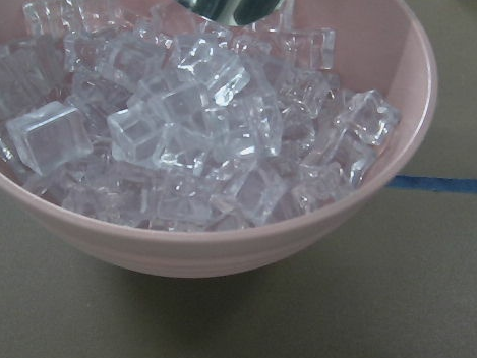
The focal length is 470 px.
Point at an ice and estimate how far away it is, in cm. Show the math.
Location: (48, 135)
Edge pixels: (17, 151), (82, 123)
Apparent size = √((82 − 17)² + (151 − 123)²) = 71 px
Real size ≈ 2.8 cm
Depth = focal length × real size / apparent size = 470 × 2.8 / 71 = 18.5 cm
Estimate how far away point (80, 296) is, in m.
0.23
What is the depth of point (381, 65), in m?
0.23
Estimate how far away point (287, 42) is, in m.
0.26
